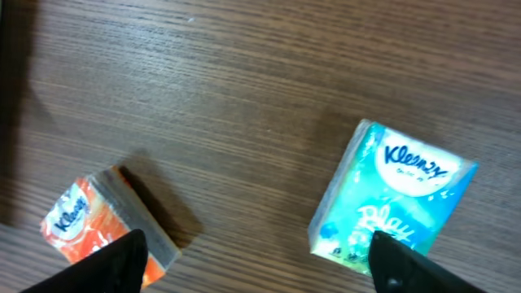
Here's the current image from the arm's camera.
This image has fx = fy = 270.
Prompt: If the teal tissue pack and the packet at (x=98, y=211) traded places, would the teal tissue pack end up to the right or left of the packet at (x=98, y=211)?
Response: Left.

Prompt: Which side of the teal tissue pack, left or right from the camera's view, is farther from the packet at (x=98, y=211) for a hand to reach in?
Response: Right.

